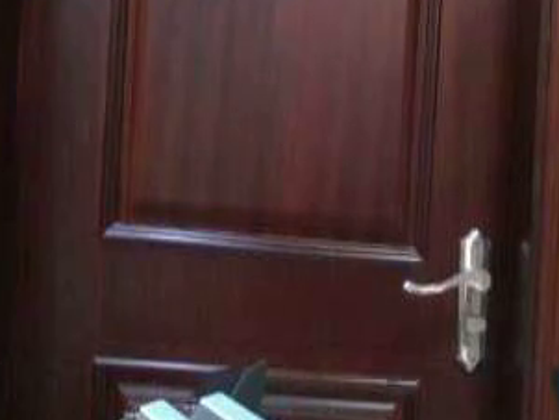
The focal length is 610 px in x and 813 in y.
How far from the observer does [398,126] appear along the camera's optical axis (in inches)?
30.68

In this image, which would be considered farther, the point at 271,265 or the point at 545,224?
the point at 271,265

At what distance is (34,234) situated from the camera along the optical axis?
83.1 cm

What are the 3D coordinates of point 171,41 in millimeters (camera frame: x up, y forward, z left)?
(166, 810, 136)

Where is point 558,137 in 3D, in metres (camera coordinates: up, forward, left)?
(0.064, 0.658, -0.327)

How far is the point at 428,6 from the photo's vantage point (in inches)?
30.32

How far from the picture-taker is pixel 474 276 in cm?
76.3

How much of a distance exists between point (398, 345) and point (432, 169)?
180 millimetres

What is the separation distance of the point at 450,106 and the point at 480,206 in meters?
0.107

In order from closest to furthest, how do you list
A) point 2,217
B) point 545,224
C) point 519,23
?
point 545,224 → point 519,23 → point 2,217

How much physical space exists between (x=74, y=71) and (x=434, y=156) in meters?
0.473

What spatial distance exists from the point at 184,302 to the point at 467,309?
37.0 centimetres

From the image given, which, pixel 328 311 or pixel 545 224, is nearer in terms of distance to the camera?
pixel 545 224

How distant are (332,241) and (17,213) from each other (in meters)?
0.402

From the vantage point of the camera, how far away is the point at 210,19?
2.642 ft

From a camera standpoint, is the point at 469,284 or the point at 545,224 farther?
the point at 469,284

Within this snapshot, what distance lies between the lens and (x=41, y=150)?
0.827m

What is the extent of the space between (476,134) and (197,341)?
1.378ft

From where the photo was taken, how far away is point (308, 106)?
2.606 ft

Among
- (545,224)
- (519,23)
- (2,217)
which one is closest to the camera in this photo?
(545,224)

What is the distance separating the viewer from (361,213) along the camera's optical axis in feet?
2.585

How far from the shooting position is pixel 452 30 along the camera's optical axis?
2.512ft

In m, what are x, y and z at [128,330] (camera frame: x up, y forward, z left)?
(-0.115, 0.824, 0.188)
